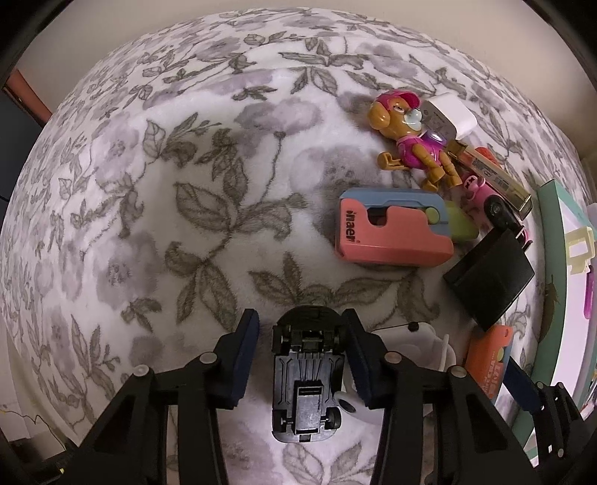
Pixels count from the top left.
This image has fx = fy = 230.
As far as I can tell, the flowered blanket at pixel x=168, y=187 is 5.6 inches from the camera.
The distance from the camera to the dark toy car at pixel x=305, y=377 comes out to 3.7 inches.
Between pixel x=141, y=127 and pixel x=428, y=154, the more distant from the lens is pixel x=141, y=127.
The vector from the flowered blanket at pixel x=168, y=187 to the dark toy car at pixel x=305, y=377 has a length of 5.9 inches.
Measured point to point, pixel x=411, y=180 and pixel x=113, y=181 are 9.5 inches apart.
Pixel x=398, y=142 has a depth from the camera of 5.1 inches.
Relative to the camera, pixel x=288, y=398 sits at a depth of 3.6 inches.
